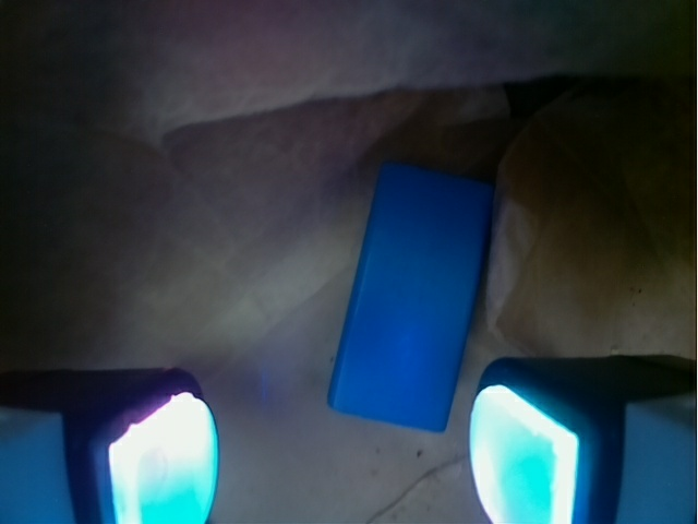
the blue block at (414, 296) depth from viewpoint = 89 mm.
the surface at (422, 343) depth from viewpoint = 88 mm.
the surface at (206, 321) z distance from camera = 101 mm.
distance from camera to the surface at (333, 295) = 102 mm.
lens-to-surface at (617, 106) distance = 89 mm.
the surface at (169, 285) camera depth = 101 mm.
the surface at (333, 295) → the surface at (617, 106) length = 93 mm.
